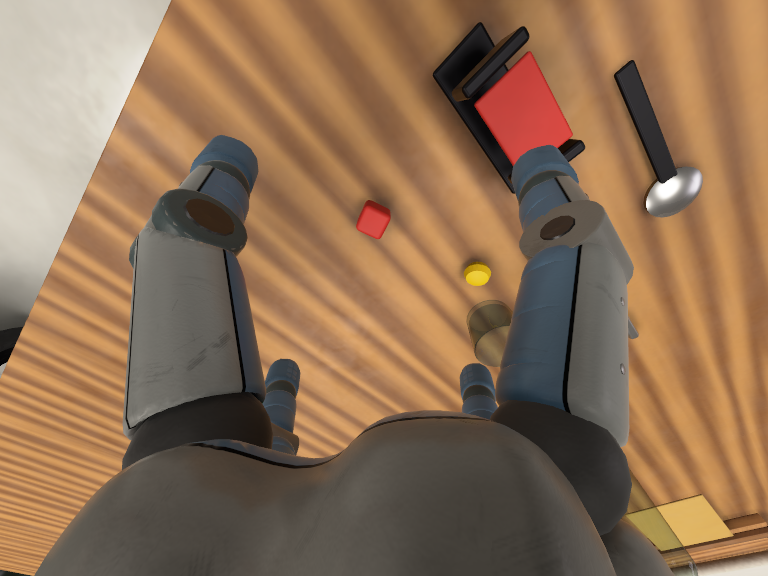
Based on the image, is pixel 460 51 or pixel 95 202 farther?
pixel 95 202

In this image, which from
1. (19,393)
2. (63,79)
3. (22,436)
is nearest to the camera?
(19,393)

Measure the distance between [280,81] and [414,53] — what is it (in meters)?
0.12

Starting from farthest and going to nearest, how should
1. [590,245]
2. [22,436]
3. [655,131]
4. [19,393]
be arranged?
[22,436] > [19,393] > [655,131] > [590,245]

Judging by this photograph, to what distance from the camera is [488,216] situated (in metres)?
0.31

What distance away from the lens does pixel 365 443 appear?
3.4cm

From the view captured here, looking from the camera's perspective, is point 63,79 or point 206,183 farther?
point 63,79

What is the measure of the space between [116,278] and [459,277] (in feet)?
1.45

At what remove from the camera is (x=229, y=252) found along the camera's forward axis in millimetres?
70

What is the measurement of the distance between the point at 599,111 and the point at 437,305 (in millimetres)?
257

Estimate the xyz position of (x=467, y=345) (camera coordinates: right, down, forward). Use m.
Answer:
(0.126, 0.087, 0.412)

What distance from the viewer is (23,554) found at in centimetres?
93.1

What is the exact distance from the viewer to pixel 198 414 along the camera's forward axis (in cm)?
4.5

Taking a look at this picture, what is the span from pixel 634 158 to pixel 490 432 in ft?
1.22

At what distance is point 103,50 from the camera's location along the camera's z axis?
0.89 metres

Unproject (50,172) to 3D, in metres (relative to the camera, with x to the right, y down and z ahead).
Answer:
(-1.324, -0.459, 1.081)

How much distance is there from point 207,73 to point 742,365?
81.2 cm

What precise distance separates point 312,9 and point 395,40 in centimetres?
7.0

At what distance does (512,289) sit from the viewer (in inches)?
14.12

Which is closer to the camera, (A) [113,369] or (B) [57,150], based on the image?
(A) [113,369]

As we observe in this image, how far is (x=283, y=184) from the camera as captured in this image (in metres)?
0.29

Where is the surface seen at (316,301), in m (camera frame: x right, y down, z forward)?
(-0.092, 0.018, 0.370)

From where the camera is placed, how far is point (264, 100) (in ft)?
0.82
